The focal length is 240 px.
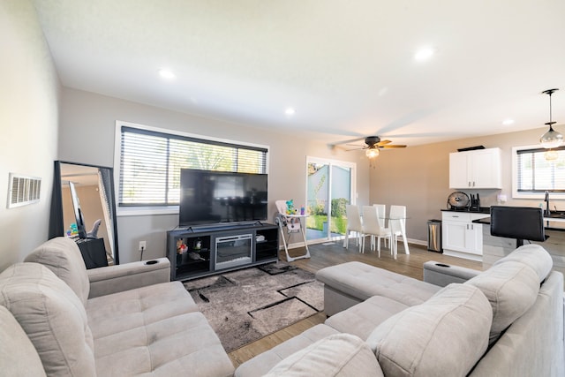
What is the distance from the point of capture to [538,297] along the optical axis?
3.67 ft

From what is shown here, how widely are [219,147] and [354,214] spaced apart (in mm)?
3124

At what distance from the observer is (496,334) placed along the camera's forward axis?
0.89 m

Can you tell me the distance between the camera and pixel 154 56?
218 centimetres

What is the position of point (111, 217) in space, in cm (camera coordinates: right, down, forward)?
(-216, 37, 302)

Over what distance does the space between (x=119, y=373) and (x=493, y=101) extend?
14.7 ft

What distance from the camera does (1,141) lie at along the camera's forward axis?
1.23 meters

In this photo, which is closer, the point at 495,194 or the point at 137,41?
the point at 137,41

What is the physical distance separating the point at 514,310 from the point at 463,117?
382 cm

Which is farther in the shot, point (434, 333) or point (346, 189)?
point (346, 189)

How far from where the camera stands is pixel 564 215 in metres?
3.39

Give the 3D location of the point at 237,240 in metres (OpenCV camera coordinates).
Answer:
(-0.70, 0.81, 3.72)

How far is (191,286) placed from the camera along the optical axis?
10.0ft

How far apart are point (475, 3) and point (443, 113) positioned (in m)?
2.35

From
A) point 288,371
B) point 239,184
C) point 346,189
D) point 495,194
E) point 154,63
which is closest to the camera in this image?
point 288,371

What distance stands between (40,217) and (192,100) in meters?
2.04

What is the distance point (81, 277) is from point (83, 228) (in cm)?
146

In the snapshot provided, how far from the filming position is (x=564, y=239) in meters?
2.60

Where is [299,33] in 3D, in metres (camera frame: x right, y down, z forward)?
(0.13, -1.21, 1.85)

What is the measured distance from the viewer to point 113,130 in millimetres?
3170

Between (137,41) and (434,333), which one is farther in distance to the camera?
(137,41)

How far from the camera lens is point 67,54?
218 cm

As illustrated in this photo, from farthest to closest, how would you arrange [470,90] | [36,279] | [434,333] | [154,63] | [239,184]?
[239,184] → [470,90] → [154,63] → [36,279] → [434,333]
